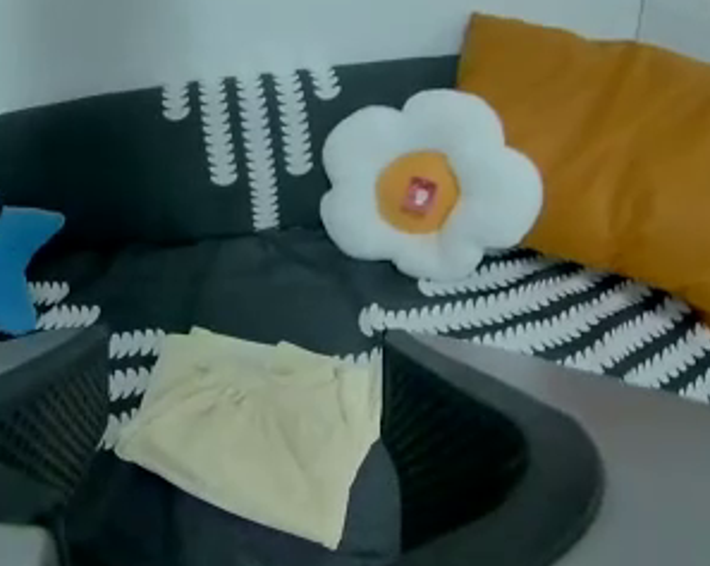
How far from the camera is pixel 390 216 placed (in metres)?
0.582

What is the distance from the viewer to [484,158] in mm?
488

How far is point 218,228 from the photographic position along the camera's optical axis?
0.627 meters

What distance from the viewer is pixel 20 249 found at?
17.58 inches

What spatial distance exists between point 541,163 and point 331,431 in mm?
440

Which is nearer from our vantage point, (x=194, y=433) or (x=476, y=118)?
(x=194, y=433)

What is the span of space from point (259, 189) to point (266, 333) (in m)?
0.249

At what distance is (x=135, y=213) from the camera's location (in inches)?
22.15

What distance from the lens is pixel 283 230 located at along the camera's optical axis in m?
0.670

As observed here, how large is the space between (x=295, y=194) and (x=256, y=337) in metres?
0.260

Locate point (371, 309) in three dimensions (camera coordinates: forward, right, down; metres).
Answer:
(0.549, 0.024, 0.037)

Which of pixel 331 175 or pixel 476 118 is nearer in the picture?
pixel 476 118

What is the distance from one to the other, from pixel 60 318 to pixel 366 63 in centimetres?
69.2

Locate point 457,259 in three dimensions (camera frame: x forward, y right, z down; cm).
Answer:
(55.8, 15.1, -3.1)

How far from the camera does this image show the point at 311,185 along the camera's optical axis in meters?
0.624

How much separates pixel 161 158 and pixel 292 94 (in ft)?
0.840

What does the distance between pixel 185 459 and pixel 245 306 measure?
238 millimetres

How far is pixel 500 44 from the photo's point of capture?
21.09 inches

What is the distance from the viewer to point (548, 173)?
0.504 m

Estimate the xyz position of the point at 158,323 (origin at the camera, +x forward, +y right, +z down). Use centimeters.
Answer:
(51.4, -28.9, 7.7)

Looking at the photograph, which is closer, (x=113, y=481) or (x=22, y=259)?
(x=113, y=481)
